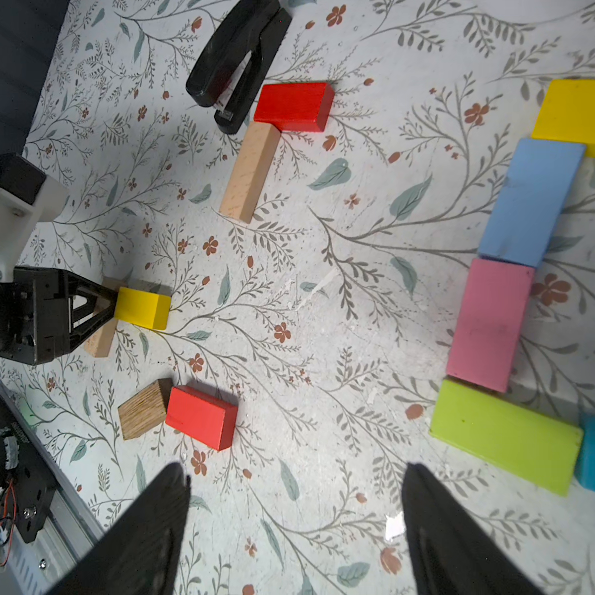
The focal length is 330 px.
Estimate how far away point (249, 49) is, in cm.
27.3
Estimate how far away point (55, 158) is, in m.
0.464
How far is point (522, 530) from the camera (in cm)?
16.6
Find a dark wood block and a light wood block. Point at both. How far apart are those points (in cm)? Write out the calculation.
Dark wood block: pixel (146, 409), depth ≈ 28.7 cm
Light wood block: pixel (251, 172), depth ≈ 26.6 cm
Difference in the image plane ≈ 20.5 cm
Depth difference = 28.7 - 26.6 = 2.1 cm
Distance = sqrt(difference in the image plane^2 + depth difference^2) = sqrt(20.5^2 + 2.1^2) = 20.6 cm
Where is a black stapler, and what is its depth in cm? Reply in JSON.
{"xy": [234, 56], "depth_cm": 26.5}
